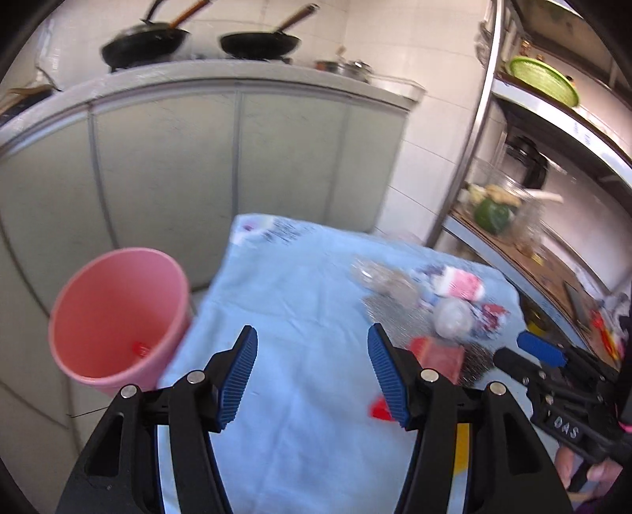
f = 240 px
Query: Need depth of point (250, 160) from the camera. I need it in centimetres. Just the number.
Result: 65.6
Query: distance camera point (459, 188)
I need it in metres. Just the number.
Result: 0.512
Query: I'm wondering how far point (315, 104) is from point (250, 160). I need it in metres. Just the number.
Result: 0.278
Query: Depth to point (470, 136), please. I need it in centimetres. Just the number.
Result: 43.1
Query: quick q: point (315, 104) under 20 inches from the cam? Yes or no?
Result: No.
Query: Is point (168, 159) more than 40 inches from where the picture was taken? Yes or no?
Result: No.
